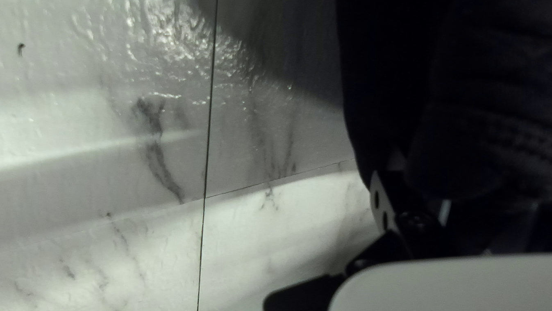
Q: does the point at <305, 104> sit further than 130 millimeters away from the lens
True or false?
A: true
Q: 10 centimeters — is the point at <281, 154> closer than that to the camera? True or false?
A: false
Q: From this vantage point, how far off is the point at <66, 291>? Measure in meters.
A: 0.226 meters
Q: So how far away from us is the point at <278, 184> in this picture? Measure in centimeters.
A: 25.5 centimeters
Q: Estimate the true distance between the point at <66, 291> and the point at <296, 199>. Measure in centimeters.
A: 14.1 centimeters
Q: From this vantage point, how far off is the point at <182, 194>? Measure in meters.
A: 0.221 meters
